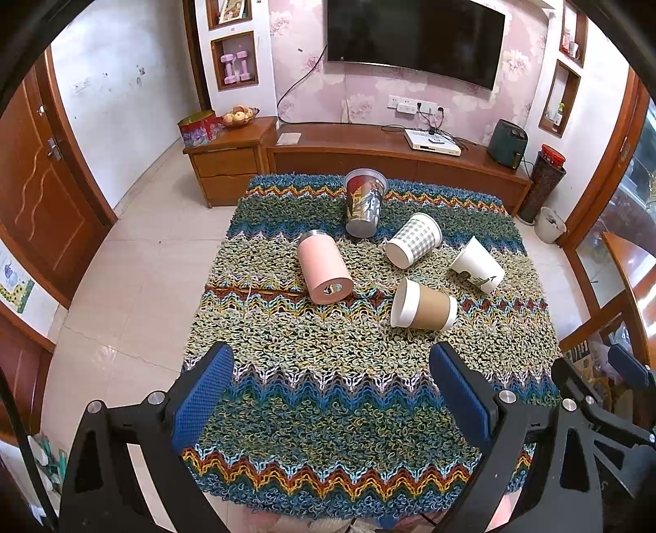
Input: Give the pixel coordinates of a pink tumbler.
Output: x=324, y=267
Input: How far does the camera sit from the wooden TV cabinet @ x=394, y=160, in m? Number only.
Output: 1.243
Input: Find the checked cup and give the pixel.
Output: x=414, y=240
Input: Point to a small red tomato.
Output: not in the image
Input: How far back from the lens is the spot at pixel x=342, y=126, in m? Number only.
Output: 1.451
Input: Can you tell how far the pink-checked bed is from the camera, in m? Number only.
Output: not in the image
